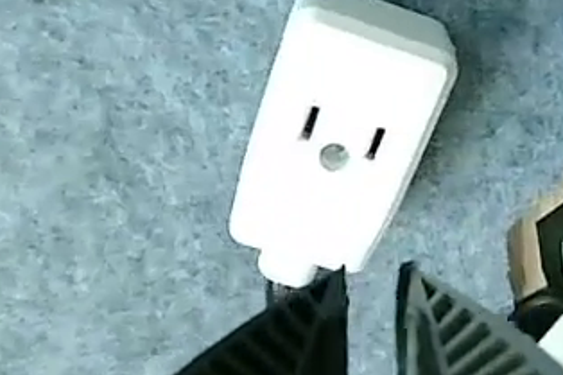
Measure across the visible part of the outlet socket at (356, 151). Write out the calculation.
True span ≈ 2.9 cm
Edge pixels: (257, 117), (415, 172)
Span in the image = √((415 − 257)² + (172 − 117)²) = 167 px
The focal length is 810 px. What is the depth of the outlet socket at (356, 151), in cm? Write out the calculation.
Depth = focal length × true span ÷ span in the image = 810 × 2.9 ÷ 167 = 14.1 cm
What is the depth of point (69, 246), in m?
0.171
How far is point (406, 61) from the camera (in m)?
0.132
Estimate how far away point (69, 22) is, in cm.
15.0
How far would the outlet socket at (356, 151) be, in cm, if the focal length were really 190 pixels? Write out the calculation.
Depth = focal length × true span ÷ span in the image = 190 × 2.9 ÷ 167 = 3.3 cm
